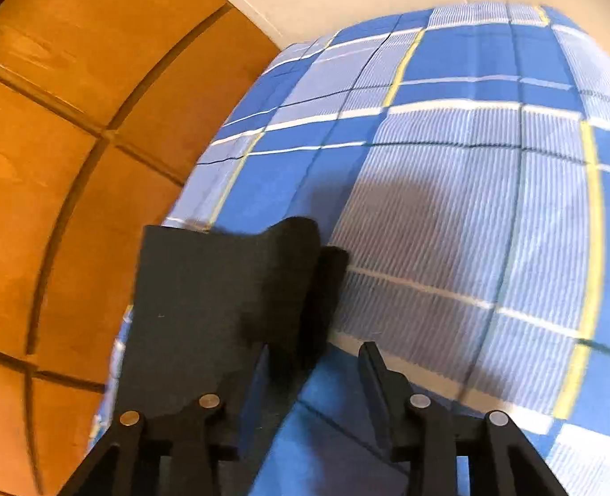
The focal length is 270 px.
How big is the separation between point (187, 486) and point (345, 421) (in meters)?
0.100

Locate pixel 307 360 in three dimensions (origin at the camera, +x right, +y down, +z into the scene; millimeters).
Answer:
(1, 61, 140)

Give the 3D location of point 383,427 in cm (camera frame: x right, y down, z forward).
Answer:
(2.2, 5.1, 6.4)

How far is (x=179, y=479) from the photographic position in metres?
0.039

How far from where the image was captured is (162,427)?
0.058m

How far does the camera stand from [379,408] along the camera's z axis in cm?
7.2

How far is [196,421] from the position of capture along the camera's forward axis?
0.061 metres

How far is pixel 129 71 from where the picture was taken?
270 millimetres

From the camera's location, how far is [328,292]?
0.147 meters

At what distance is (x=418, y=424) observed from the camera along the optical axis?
6.0cm

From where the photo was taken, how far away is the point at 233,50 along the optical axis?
1.232 ft

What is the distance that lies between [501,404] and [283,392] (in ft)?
0.364

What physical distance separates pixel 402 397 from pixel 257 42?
1.819ft

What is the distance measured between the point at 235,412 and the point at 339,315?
86 millimetres

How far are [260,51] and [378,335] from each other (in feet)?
1.675

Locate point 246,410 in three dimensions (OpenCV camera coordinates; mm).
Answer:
(-19, 50, 73)
